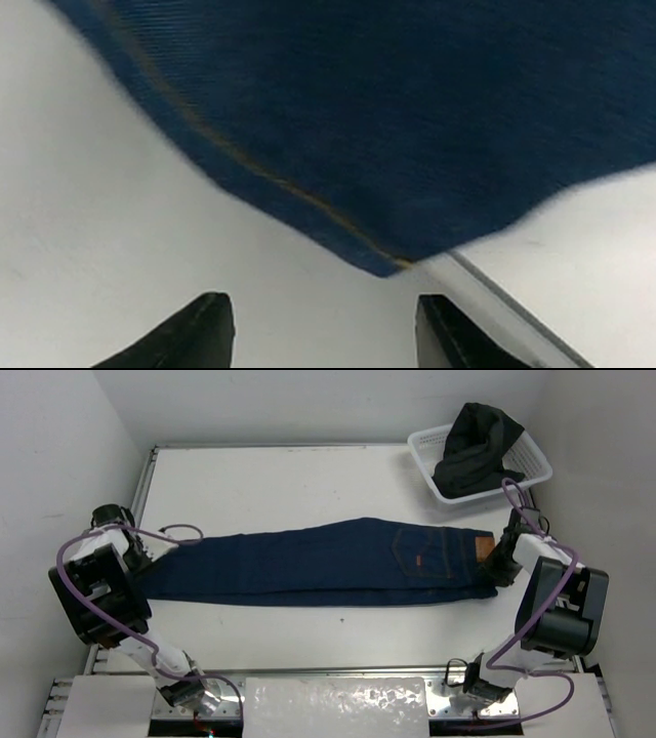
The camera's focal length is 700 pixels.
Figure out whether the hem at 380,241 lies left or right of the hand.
right
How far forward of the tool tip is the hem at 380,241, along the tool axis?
26mm
